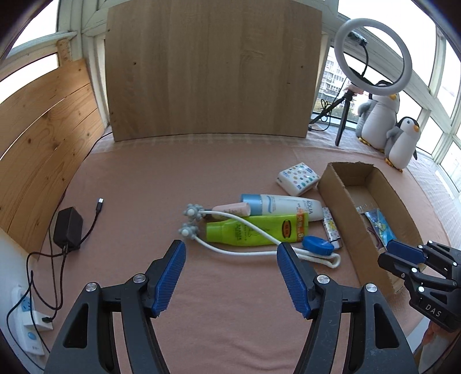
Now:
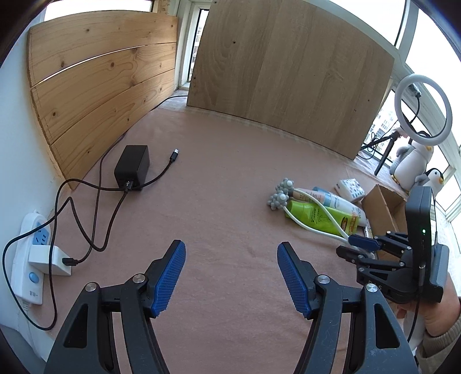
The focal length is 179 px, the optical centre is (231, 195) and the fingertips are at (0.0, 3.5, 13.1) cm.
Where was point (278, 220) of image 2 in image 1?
[198, 249]
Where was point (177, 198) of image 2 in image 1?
[105, 249]
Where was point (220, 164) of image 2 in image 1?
[140, 201]
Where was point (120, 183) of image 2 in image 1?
[61, 247]
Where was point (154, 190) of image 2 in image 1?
[88, 245]
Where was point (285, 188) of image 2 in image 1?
[189, 218]
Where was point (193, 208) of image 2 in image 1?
[117, 255]
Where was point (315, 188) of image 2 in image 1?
[241, 198]
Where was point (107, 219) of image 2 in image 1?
[58, 282]
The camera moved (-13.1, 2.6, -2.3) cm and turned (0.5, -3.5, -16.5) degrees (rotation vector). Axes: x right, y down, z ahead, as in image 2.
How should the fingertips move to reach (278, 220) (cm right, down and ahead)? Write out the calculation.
In image 1: (198, 249)
Lens distortion: small
Corrected for the turn = (198, 249) rotated by (-0.5, 3.5, 16.5) degrees = (195, 240)
Disparity in x = 195 − 278 = -83 px
Pixels from centre = 195 − 231 = -36 px
Depth = (focal length × move right − pixels from centre × move ahead) / disparity = (179 × (-13.1) − (-36) × (-2.3)) / (-83) = (-2344.9 − 82.8) / (-83) = -2427.7 / (-83) = 29.2 cm
Right of the camera ≈ 8.1 cm
Down from the camera ≈ 4.2 cm
From the fingertips = (right, down, depth) − fingertips = (8.1, 4.2, 29.2) − (0.0, 3.5, 13.1) = (8.1, 0.7, 16.1) cm
Between the fingers? no
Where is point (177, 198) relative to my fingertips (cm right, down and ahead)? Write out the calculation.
In image 1: (105, 249)
Lens distortion: too large to triangulate
Depth by eye ≈ 27.0 cm
Right of the camera ≈ -8.3 cm
Down from the camera ≈ 0.5 cm
From the fingertips = (right, down, depth) − fingertips = (-8.3, 0.5, 27.0) − (0.0, 3.5, 13.1) = (-8.3, -3.0, 13.9) cm
Between the fingers? no
